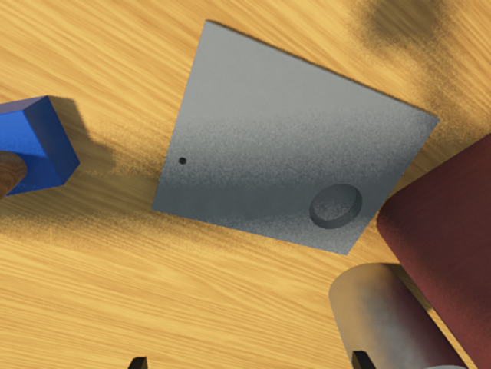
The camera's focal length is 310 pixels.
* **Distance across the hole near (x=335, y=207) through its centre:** 3.9 centimetres
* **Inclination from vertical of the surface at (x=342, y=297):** 5 deg
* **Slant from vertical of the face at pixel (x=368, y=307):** 2 deg
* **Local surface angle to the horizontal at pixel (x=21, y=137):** 0 deg
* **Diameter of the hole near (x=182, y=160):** 0.5 centimetres
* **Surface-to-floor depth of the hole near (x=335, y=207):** 1.1 centimetres
